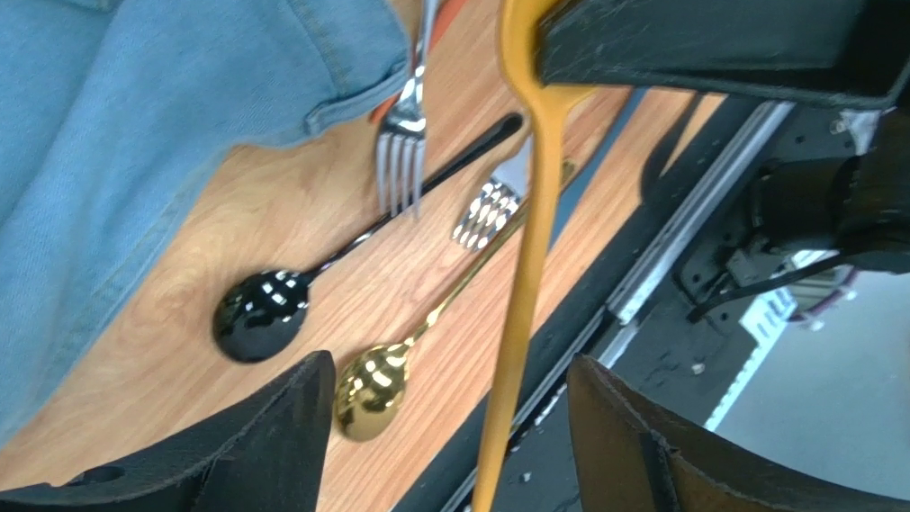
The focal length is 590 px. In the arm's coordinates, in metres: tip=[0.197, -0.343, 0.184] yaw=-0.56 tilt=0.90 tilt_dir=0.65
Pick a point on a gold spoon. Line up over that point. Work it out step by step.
Gold spoon: pixel (375, 374)
Going straight down, the gripper lands at: (321, 314)
Offset right in the picture: about 0.024 m
Offset up in the picture: about -0.031 m
Picture right, in the arm's axes = (cos(yaw), sin(yaw)) = (cos(-0.56), sin(-0.56)) = (0.847, -0.531)
Picture up, in the arm's axes = (-sin(yaw), cos(yaw)) = (0.531, 0.847)
Move = offset right * picture right + offset up * picture up = 0.024 * (0.847, -0.531) + (-0.031) * (0.531, 0.847) = (0.004, -0.039) m
New position = tip + move = (0.197, -0.343) + (0.004, -0.039) = (0.201, -0.382) m
Length of the move = sqrt(0.004^2 + (-0.039)^2) = 0.039 m
Already lined up (within 0.02 m)? 0.039 >= 0.02, so no
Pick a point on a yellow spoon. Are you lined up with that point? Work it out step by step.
Yellow spoon: pixel (539, 98)
Going straight down, the gripper lands at: (321, 314)
Offset right in the picture: about 0.012 m
Offset up in the picture: about 0.064 m
Picture right, in the arm's axes = (cos(yaw), sin(yaw)) = (cos(-0.56), sin(-0.56)) = (0.847, -0.531)
Picture up, in the arm's axes = (-sin(yaw), cos(yaw)) = (0.531, 0.847)
Move = offset right * picture right + offset up * picture up = 0.012 * (0.847, -0.531) + 0.064 * (0.531, 0.847) = (0.044, 0.048) m
New position = tip + move = (0.197, -0.343) + (0.044, 0.048) = (0.241, -0.295) m
Length of the move = sqrt(0.044^2 + 0.048^2) = 0.065 m
Lined up (within 0.02 m)? 0.065 >= 0.02, so no
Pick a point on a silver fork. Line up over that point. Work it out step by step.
Silver fork: pixel (403, 122)
Going straight down, the gripper lands at: (321, 314)
Offset right in the picture: about 0.043 m
Offset up in the picture: about 0.103 m
Picture right, in the arm's axes = (cos(yaw), sin(yaw)) = (cos(-0.56), sin(-0.56)) = (0.847, -0.531)
Picture up, in the arm's axes = (-sin(yaw), cos(yaw)) = (0.531, 0.847)
Move = offset right * picture right + offset up * picture up = 0.043 * (0.847, -0.531) + 0.103 * (0.531, 0.847) = (0.091, 0.064) m
New position = tip + move = (0.197, -0.343) + (0.091, 0.064) = (0.288, -0.279) m
Length of the move = sqrt(0.091^2 + 0.064^2) = 0.111 m
Already lined up (within 0.02 m)? 0.111 >= 0.02, so no
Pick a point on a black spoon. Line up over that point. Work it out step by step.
Black spoon: pixel (259, 316)
Going straight down, the gripper lands at: (321, 314)
Offset right in the picture: about -0.033 m
Offset up in the picture: about 0.002 m
Picture right, in the arm's axes = (cos(yaw), sin(yaw)) = (cos(-0.56), sin(-0.56)) = (0.847, -0.531)
Picture up, in the arm's axes = (-sin(yaw), cos(yaw)) = (0.531, 0.847)
Move = offset right * picture right + offset up * picture up = -0.033 * (0.847, -0.531) + 0.002 * (0.531, 0.847) = (-0.027, 0.019) m
New position = tip + move = (0.197, -0.343) + (-0.027, 0.019) = (0.170, -0.324) m
Length of the move = sqrt((-0.027)^2 + 0.019^2) = 0.033 m
Already lined up (within 0.02 m)? 0.033 >= 0.02, so no
